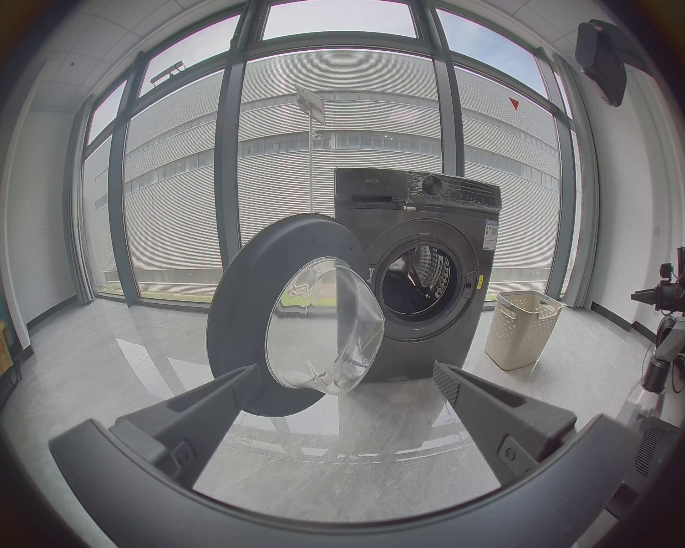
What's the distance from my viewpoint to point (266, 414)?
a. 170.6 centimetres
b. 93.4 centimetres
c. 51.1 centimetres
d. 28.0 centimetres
d
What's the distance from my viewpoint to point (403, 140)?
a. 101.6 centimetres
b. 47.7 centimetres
a
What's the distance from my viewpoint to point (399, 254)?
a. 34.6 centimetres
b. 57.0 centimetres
b
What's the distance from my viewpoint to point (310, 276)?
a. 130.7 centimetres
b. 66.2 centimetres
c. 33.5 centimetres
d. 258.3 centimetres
c
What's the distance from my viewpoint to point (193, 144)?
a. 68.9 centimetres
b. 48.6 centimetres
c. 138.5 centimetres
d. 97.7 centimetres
d
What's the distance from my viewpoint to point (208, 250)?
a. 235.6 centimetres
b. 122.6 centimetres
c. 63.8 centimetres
b
